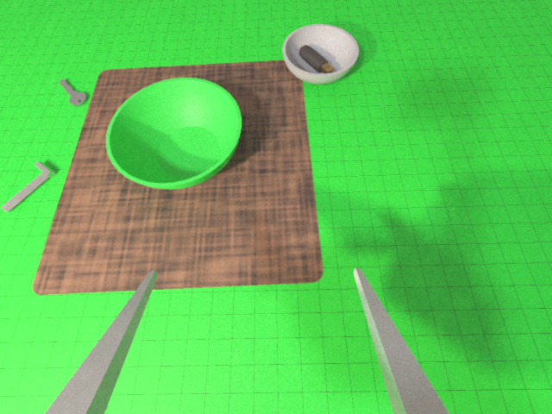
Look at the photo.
Kindly provide the distance between the plug at pixel (315, 59) and the bowl at pixel (174, 133). A rough figure will do.
7 inches

If you measured straight from the point at (50, 116) to the hex key at pixel (30, 186) with a ruler, what would you get? A rough figure will do.
4 inches

Need depth of the hex key at pixel (30, 186) from the camera. A rough figure will do.
10 inches

what depth is the bowl at pixel (174, 133) at
A rough figure will do.
10 inches

Tell me the distance between the point at (143, 190) and the point at (240, 245). A rough figure will do.
4 inches

What's the depth of the point at (269, 221) in this frame? A rough figure will do.
9 inches

I'd like the distance from the camera to the plug at pixel (315, 59). A rough figure will do.
11 inches

What distance is the point at (162, 166) from the camera at? A rough figure will do.
10 inches

